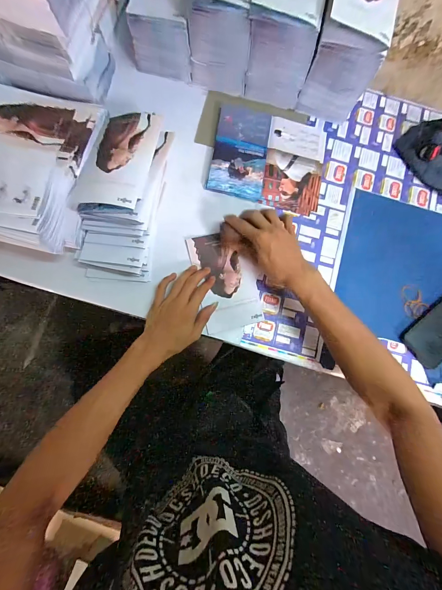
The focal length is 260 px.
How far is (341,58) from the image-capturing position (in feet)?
1.385

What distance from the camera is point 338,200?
0.509 meters

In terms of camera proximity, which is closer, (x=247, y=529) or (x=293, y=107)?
(x=247, y=529)

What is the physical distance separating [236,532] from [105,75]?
73.8cm

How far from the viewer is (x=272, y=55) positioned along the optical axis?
436mm

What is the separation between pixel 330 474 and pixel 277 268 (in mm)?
1166

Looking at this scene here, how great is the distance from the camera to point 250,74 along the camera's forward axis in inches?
18.58

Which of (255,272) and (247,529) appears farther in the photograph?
(255,272)

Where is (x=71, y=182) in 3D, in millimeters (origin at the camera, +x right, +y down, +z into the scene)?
(-225, -169, 389)

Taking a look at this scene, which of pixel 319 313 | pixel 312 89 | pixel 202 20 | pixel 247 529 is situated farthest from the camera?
pixel 312 89

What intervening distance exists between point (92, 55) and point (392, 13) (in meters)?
0.487

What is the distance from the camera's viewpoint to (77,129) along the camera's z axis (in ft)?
1.299

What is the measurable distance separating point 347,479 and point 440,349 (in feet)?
3.226

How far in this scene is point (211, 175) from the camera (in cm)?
48.0

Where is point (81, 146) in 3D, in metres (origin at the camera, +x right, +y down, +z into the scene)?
(-0.214, -0.226, 0.394)

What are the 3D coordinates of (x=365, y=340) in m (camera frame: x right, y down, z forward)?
(0.198, 0.062, 0.353)

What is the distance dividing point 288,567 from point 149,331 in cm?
30.6

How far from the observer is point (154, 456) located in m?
0.475

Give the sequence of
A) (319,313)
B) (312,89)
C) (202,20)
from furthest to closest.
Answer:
(312,89) > (202,20) > (319,313)

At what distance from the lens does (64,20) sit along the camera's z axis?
36.8cm

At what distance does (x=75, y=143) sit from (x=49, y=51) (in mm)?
155

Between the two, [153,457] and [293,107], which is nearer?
[153,457]

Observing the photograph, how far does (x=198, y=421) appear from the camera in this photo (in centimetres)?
51.5
